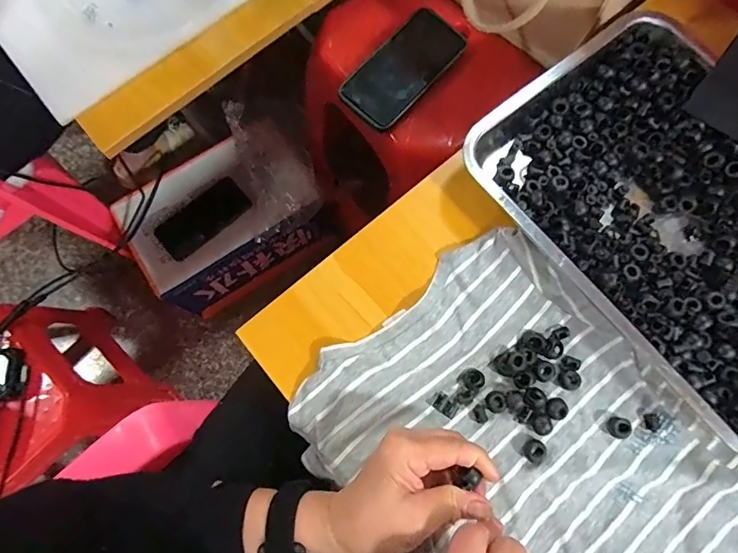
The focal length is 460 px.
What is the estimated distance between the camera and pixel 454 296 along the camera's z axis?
407mm

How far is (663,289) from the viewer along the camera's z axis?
383mm

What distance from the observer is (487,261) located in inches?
16.11

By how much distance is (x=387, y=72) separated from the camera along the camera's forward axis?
1.758 feet

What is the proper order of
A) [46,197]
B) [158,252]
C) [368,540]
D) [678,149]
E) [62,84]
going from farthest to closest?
[158,252]
[46,197]
[62,84]
[678,149]
[368,540]

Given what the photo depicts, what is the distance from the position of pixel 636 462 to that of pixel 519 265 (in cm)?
18.3

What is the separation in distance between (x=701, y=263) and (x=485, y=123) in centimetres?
22.4

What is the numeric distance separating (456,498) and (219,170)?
2.352 ft

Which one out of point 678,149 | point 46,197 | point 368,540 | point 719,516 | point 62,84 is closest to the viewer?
point 368,540

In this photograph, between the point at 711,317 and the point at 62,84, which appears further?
the point at 62,84

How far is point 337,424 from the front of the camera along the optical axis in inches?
14.89

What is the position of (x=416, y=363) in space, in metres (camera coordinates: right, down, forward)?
(0.041, 0.075, 0.392)

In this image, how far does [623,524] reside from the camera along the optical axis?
35.7 centimetres

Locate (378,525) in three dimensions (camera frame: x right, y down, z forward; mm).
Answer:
(6, 162, 298)

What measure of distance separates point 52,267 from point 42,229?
94mm

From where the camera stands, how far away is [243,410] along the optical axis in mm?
431

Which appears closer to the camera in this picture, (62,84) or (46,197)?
(62,84)

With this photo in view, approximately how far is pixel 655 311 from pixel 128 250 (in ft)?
2.550

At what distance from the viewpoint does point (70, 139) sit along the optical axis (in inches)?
42.75

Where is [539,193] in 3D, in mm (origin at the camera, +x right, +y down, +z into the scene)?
(149, -72, 399)

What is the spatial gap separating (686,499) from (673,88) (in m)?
0.359

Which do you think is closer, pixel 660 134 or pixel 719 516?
pixel 719 516

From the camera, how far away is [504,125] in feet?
1.410
